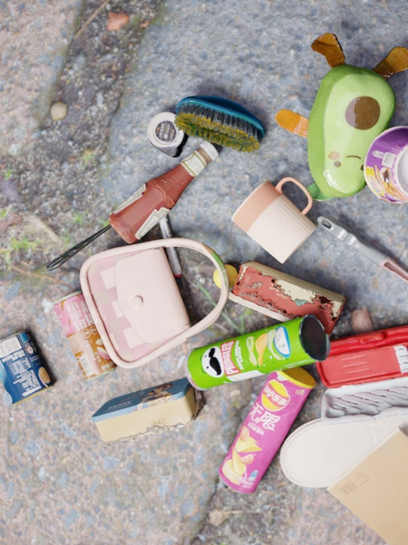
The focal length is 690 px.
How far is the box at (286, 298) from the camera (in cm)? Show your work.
Opposite edges: (236, 278), (338, 319)
Actual span across the line of sight ≈ 16.9 cm
Span in the image = √((338 − 236)² + (319 − 278)²) = 110 px
Depth = focal length × actual span / span in the image = 690 × 16.9 / 110 = 106.0 cm
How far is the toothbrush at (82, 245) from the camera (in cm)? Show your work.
Opposite edges: (46, 269), (111, 226)
Actual span across the line of sight ≈ 13.2 cm
Span in the image = √((111 − 46)² + (269 − 226)²) = 78 px
Depth = focal length × actual span / span in the image = 690 × 13.2 / 78 = 116.8 cm
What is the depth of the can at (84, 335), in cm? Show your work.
Opposite edges: (64, 296), (101, 375)
Actual span across the line of sight ≈ 14.8 cm
Span in the image = √((101 − 64)² + (375 − 296)²) = 87 px
Depth = focal length × actual span / span in the image = 690 × 14.8 / 87 = 117.4 cm
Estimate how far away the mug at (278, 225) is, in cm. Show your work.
Opposite edges: (304, 186), (254, 241)
Actual span across the line of sight ≈ 11.5 cm
Span in the image = √((304 − 254)² + (241 − 186)²) = 74 px
Depth = focal length × actual span / span in the image = 690 × 11.5 / 74 = 107.2 cm
